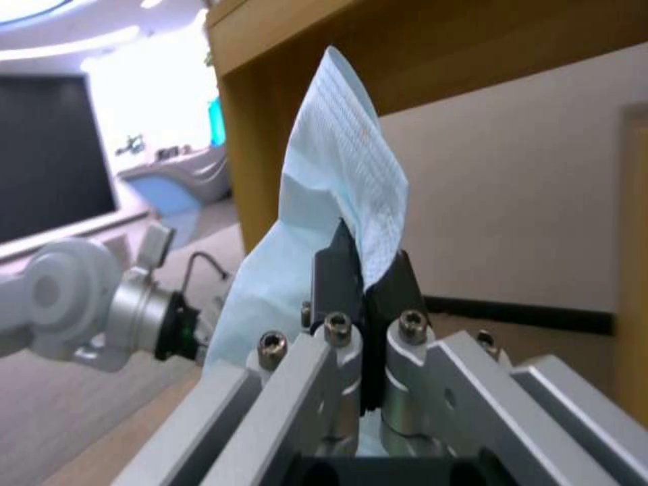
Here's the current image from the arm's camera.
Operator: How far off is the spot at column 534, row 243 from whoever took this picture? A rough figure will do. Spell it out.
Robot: ninety-six centimetres
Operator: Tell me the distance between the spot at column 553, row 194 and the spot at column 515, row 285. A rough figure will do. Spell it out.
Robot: twenty-four centimetres
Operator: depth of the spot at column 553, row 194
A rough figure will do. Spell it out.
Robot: ninety-one centimetres
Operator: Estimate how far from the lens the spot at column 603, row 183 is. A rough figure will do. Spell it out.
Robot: eighty-three centimetres
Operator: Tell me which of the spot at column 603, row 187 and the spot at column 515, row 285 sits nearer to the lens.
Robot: the spot at column 603, row 187
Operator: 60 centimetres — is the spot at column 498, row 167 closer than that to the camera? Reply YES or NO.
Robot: NO
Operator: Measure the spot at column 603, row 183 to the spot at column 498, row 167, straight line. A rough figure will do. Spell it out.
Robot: twenty-five centimetres
